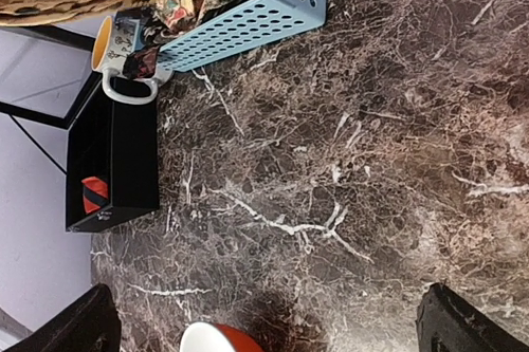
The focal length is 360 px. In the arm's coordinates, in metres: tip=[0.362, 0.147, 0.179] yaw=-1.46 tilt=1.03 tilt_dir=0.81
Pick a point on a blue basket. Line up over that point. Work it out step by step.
Blue basket: at (290, 4)
Spot straight below the gripper: (459, 251)
Error right in the image ~ -0.095 m
Error up in the image ~ 0.199 m
Image right, in the arm's axes = (cos(yaw), sin(yaw)) = (cos(-1.46), sin(-1.46)) = (0.111, -0.994)
Image up, in the arm's axes = (-sin(yaw), cos(yaw)) = (0.994, 0.111)
Move = error right * image right + error up * image up = -0.095 * (0.111, -0.994) + 0.199 * (0.994, 0.111) = (0.187, 0.117) m
Target = tip + move = (0.362, 0.147) + (0.187, 0.117) = (0.549, 0.264) m
Distance to move = sqrt(0.187**2 + 0.117**2) = 0.221 m
Lined up already (within 0.02 m)? 0.221 >= 0.02, so no
